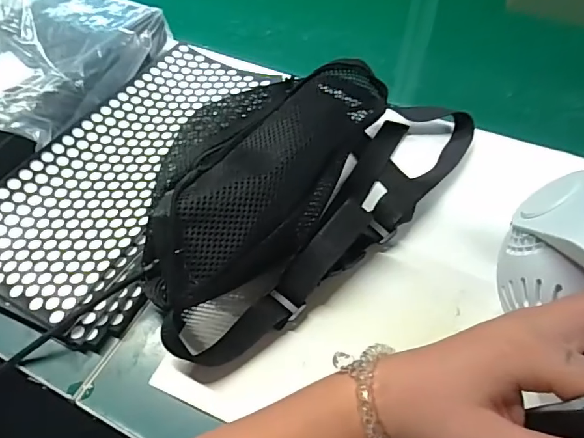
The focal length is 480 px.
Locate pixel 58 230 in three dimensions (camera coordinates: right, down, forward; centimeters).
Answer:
(-19.6, 1.1, 39.6)

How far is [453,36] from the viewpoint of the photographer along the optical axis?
89.6 centimetres

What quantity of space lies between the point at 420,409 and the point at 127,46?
0.454m

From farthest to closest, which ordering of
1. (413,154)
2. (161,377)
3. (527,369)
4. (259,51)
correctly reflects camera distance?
(259,51)
(413,154)
(161,377)
(527,369)

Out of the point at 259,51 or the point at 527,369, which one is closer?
the point at 527,369

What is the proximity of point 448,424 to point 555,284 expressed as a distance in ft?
0.301

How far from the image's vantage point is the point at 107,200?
0.417m

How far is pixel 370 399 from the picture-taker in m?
0.220

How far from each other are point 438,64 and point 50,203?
0.769 metres

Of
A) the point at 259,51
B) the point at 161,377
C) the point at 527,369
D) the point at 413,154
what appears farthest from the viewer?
the point at 259,51

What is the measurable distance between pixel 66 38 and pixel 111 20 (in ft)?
0.216

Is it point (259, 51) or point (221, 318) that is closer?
point (221, 318)

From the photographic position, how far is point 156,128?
47.6cm

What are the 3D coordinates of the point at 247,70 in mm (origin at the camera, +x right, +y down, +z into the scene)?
(-50, -162, 536)

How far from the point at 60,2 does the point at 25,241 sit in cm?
32.4

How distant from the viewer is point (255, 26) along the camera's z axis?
1029mm

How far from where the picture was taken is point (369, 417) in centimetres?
21.8

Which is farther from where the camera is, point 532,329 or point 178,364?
point 178,364

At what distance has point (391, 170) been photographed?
17.62 inches

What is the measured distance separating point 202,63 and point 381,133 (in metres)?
0.214

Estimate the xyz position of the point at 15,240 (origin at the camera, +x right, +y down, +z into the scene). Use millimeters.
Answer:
(-228, 19, 388)

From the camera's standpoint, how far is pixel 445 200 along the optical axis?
423 mm

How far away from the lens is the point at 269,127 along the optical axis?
0.391 metres
